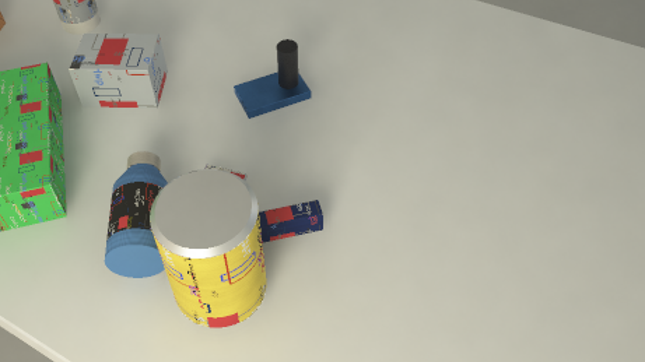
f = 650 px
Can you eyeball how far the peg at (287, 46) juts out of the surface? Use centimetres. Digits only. 4.7
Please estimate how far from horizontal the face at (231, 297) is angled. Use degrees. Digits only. 90
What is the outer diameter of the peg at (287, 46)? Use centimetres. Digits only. 2.1
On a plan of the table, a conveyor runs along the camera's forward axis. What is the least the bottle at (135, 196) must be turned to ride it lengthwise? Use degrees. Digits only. 8
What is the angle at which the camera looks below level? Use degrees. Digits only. 52
